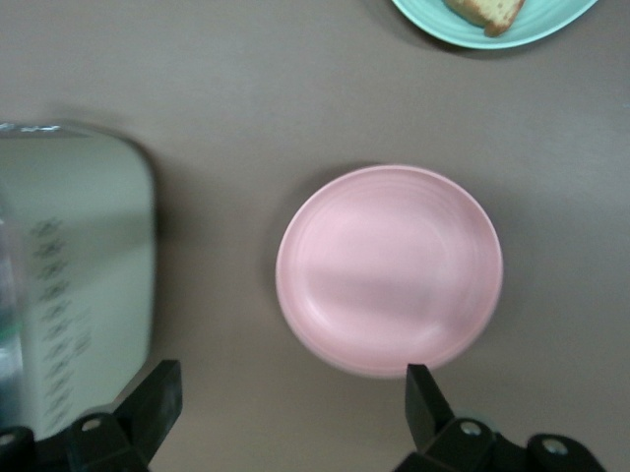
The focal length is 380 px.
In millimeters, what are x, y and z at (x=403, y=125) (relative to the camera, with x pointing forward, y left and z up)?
(329, -73, 99)

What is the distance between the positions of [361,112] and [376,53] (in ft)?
0.16

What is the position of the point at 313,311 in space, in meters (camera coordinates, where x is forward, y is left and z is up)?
(0.371, 0.004, -0.069)

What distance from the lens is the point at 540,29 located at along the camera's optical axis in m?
0.29

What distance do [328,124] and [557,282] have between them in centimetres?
26.0

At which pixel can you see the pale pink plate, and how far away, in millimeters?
[388,270], 360 millimeters

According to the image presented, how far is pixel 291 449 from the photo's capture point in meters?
0.42

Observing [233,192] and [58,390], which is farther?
[233,192]

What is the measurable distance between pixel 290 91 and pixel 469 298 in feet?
0.81

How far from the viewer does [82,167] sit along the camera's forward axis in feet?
0.83

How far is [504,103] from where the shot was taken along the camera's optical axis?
1.048 ft

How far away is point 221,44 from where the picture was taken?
0.32 meters

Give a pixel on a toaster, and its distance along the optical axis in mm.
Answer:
[74, 285], 242 mm

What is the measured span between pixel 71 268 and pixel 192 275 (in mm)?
143

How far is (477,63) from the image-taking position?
31.3cm

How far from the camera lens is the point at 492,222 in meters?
0.35

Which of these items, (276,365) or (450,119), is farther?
(276,365)

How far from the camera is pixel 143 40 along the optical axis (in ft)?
1.06

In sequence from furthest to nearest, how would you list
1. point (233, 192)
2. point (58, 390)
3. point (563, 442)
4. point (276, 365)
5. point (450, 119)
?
1. point (276, 365)
2. point (233, 192)
3. point (450, 119)
4. point (58, 390)
5. point (563, 442)
